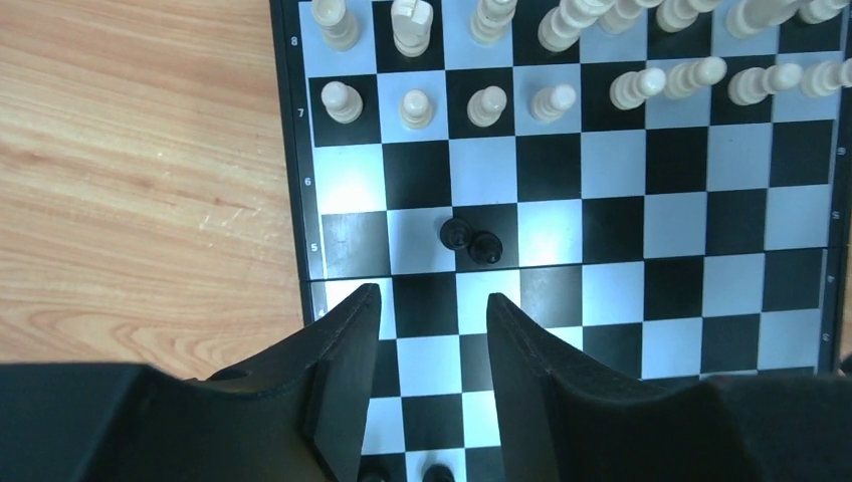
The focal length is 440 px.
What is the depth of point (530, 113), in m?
0.202
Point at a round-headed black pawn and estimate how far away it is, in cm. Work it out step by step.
Position in the image: (486, 246)
Edge pixels: (468, 248), (502, 248)
Size in pixels = 502 - 468 = 34 px
True size ~ 1.6 cm
Distance = focal length * true size / size in pixels = 440 * 1.6 / 34 = 20.7 cm
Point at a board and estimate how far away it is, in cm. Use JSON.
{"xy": [664, 208], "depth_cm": 21.2}
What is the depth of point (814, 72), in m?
0.198
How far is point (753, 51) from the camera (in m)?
0.202
